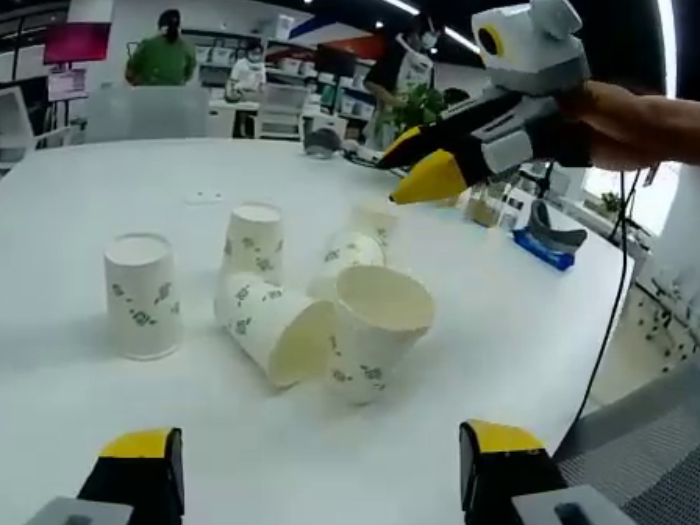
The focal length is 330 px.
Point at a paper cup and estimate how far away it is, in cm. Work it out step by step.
Location: (385, 308)
Edges: (374, 398), (388, 269)
Span in pixels = √((388 - 374)² + (398 - 269)²) = 130 px
True span ≈ 10.0 cm
Distance = focal length · true span / span in pixels = 330 · 10.0 / 130 = 25.4 cm
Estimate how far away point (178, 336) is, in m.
0.26
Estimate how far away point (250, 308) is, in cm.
24.4
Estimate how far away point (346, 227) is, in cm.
54.7
